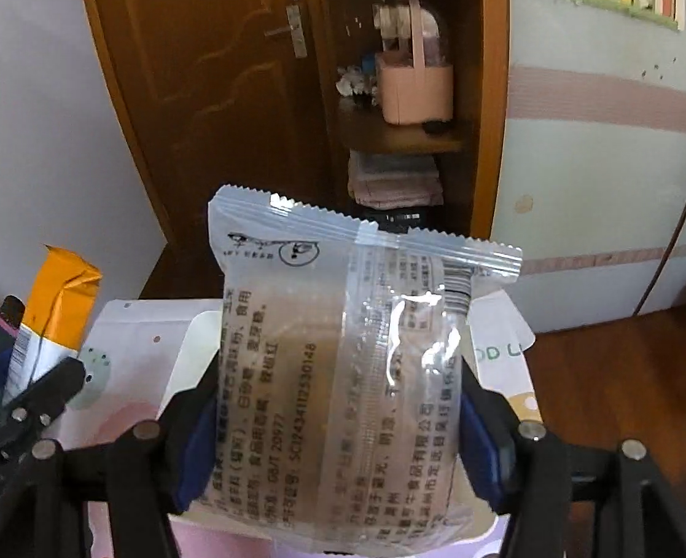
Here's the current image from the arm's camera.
### Checking: how far is the spot at [304, 165] from my camera right now?
(A) 2.657 metres (B) 1.447 metres
(B)

### Which object, the spot at [606, 355] or the spot at [91, 298], has more distance to the camera?
(A) the spot at [91, 298] (B) the spot at [606, 355]
(B)

### What's the distance from my viewpoint to the spot at [116, 542]?
(A) 0.065 metres (B) 0.042 metres
(B)

### Work out how far the spot at [231, 55] is from the camera's viewpoint.
(A) 1.126 metres (B) 0.564 metres (C) 0.282 metres
(A)

### Depth reading at the spot at [508, 129]?
(A) 0.696 metres (B) 1.186 metres
(A)

